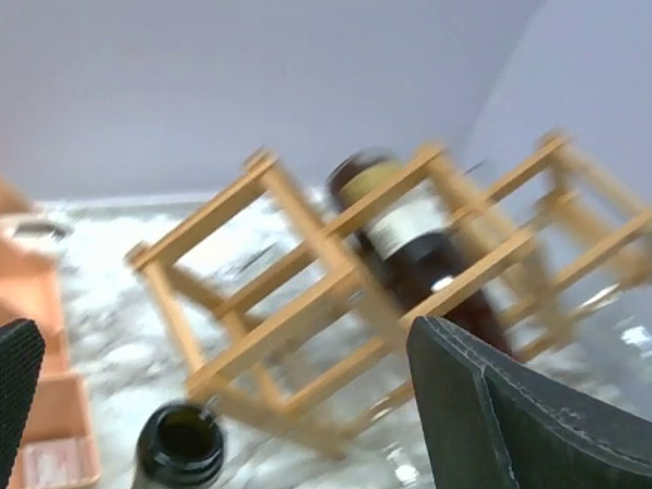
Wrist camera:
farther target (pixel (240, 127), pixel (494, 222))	pixel (240, 127)
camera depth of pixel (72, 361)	54.3cm
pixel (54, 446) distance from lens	46.2cm
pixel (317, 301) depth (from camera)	37.7cm
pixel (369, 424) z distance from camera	55.1cm
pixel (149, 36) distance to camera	61.0cm
